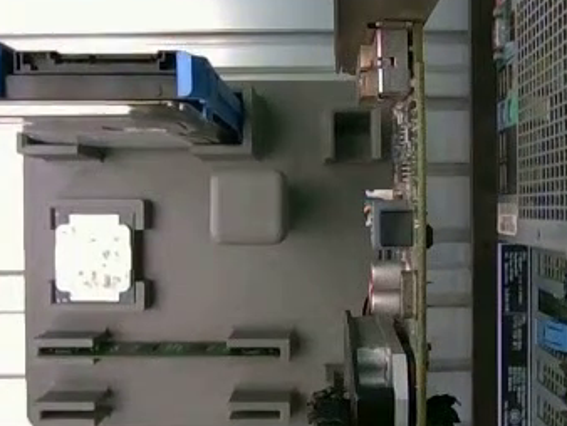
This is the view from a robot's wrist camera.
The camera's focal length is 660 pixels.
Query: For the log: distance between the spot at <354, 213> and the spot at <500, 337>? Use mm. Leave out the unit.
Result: 112
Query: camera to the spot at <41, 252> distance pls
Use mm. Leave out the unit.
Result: 401
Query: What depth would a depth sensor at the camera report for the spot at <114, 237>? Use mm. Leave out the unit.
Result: 387
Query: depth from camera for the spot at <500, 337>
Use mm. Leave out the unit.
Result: 375
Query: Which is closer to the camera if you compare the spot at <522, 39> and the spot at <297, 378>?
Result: spot at <522, 39>
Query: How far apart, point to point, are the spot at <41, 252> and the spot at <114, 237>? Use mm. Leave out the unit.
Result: 49
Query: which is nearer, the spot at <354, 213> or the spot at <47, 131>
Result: spot at <47, 131>
